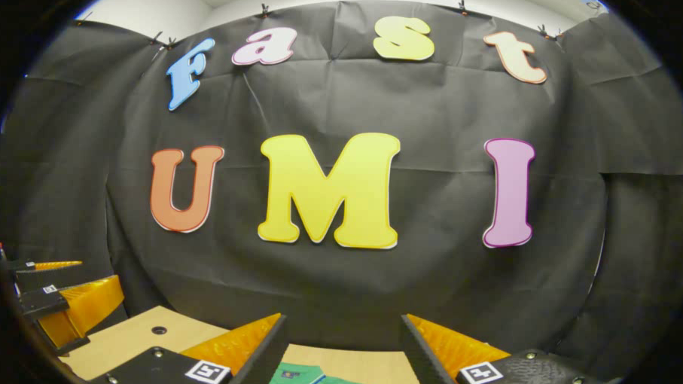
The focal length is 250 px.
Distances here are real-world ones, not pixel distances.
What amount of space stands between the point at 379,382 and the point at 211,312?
540 mm

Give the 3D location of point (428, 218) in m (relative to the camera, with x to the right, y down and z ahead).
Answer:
(0.207, 0.070, 0.548)

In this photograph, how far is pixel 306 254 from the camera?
58.3 cm

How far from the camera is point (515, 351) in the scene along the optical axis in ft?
1.504

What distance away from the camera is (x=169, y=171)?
654mm

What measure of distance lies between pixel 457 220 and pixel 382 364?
470mm

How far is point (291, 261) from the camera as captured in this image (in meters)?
0.583

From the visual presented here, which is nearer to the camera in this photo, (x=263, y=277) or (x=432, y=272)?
(x=432, y=272)

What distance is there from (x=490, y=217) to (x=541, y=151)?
0.302 meters

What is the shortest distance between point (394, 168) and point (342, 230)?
0.707ft

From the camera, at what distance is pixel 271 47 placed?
69.5 centimetres

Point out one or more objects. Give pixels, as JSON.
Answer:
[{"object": "bench", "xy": [118, 343]}]

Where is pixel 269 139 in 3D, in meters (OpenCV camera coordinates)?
(-0.200, -0.169, 0.643)

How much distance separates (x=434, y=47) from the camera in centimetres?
64.4

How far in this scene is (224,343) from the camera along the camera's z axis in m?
0.087

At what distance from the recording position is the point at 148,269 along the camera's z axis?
607 millimetres

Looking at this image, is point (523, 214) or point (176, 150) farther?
point (176, 150)

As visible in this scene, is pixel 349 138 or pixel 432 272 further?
pixel 349 138
